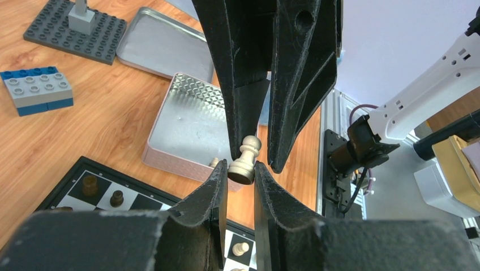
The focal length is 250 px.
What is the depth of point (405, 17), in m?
0.599
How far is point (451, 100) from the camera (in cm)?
36.0
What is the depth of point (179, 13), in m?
0.617
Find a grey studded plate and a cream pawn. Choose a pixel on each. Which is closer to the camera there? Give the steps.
Grey studded plate: at (63, 37), depth ≈ 41.3 cm
Cream pawn: at (244, 161), depth ≈ 13.4 cm
Depths: 13.4 < 41.3
Closer to the camera: cream pawn
